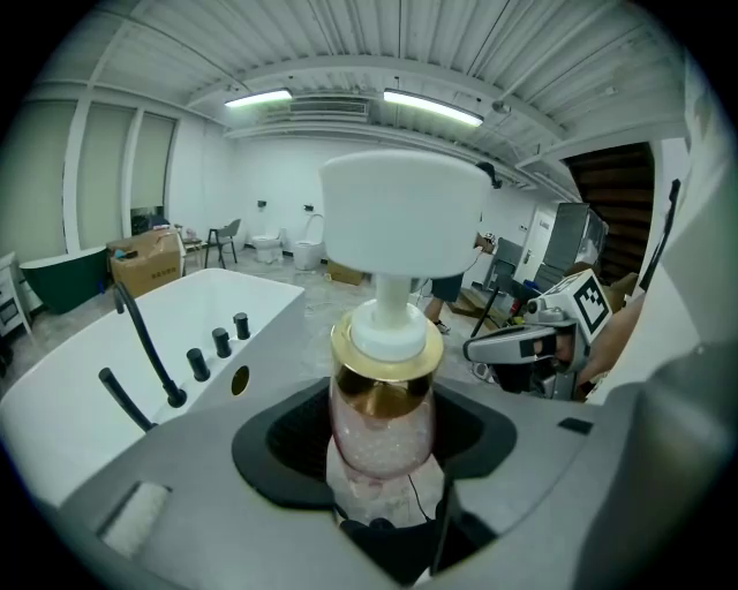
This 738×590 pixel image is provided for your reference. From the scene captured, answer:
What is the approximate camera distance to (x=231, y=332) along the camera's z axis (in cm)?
93.4

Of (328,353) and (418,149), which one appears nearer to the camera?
(328,353)

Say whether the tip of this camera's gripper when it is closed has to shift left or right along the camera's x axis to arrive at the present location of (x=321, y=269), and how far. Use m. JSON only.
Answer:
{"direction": "left", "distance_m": 0.918}

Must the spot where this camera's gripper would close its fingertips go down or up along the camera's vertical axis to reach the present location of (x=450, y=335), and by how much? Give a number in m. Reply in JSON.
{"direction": "down", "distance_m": 0.444}

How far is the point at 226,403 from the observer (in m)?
0.40

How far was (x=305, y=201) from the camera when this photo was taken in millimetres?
3066

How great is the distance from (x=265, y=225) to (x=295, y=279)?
1864mm

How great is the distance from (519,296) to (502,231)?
2254 mm

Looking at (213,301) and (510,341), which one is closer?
(510,341)

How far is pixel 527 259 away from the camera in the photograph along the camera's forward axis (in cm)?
290.7

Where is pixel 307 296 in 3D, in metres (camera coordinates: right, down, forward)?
(-0.783, 0.038, 2.063)

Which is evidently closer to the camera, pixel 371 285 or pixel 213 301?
pixel 213 301

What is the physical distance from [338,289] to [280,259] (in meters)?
1.51

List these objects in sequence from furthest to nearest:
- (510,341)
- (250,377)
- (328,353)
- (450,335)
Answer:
(450,335) → (328,353) → (250,377) → (510,341)

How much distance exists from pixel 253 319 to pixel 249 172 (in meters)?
3.90

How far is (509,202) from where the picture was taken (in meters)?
2.66

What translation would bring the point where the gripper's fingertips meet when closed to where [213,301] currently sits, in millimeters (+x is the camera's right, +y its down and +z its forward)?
(-1037, -3, 802)

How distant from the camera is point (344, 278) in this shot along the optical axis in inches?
105.80

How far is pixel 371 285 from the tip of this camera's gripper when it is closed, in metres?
2.79

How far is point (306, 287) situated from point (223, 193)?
3.29m

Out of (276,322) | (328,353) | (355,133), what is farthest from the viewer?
(355,133)

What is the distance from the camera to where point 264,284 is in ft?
3.08

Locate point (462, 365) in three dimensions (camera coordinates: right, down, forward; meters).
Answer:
(0.860, 0.680, 1.457)

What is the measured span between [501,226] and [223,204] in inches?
234.01

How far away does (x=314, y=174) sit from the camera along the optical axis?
287.8 cm

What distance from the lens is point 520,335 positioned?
0.15 meters

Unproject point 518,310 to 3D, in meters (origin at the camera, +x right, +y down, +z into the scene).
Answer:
(1.783, 0.206, 1.742)
